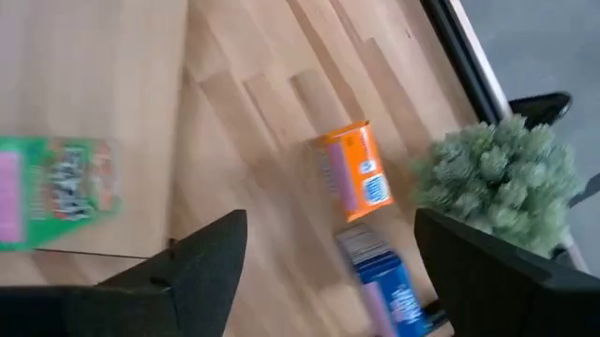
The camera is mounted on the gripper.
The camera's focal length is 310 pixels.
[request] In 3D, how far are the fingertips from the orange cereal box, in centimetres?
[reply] It measures 13.3 cm.
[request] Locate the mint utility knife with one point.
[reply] I don't see any mint utility knife in this image.
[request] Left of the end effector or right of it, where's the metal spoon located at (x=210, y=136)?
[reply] I don't see any metal spoon in this image.
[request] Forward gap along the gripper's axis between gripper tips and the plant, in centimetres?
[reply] 14.3 cm.
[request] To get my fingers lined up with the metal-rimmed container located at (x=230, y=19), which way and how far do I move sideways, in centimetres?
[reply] I don't see a metal-rimmed container.
